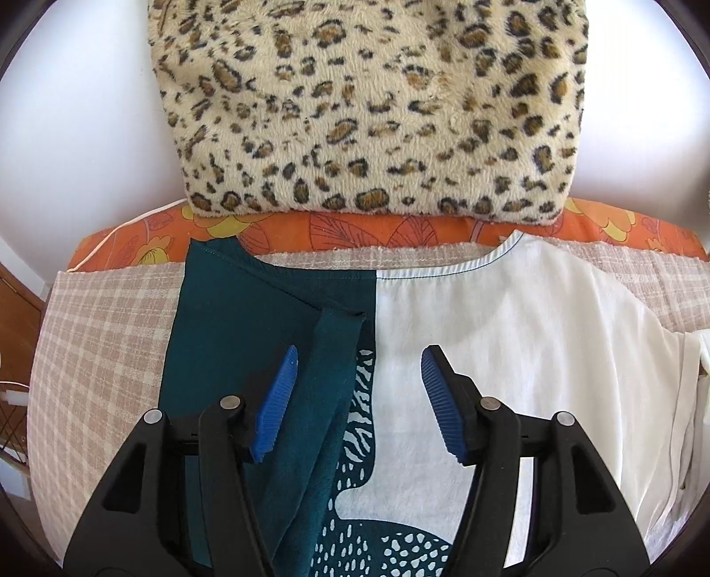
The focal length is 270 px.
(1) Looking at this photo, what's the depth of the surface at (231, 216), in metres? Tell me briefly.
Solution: 0.243 m from the camera.
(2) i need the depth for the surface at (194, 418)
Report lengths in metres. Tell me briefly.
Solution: About 0.070 m from the camera.
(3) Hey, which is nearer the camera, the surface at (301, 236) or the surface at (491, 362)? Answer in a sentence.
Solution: The surface at (491, 362) is nearer.
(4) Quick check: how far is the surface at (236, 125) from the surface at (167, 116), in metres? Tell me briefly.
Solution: Around 0.079 m, point to point.
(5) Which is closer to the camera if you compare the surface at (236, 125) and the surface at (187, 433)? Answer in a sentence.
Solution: The surface at (187, 433) sits closer.
